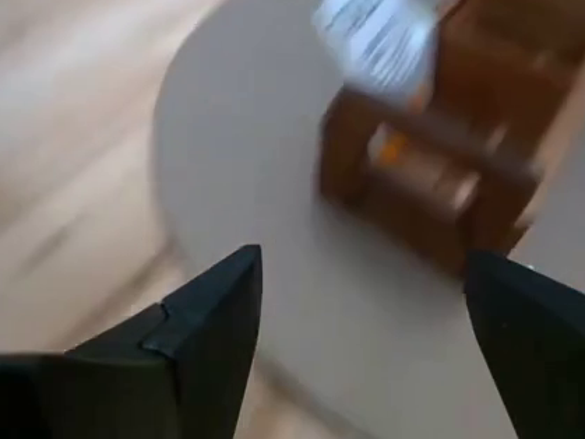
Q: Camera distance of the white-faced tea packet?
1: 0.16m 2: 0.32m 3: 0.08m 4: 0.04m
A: 1
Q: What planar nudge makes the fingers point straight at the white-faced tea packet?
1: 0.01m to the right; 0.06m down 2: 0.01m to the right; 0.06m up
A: 2
